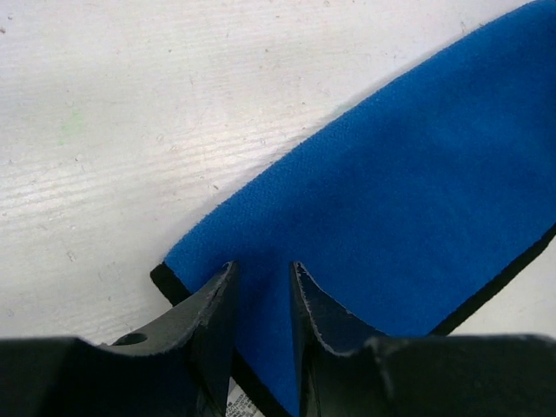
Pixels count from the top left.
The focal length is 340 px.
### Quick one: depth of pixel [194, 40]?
about 0.17 meters

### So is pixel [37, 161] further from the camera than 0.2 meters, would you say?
no

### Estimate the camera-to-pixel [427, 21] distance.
about 0.21 meters

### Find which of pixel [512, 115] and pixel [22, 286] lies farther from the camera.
pixel [512, 115]

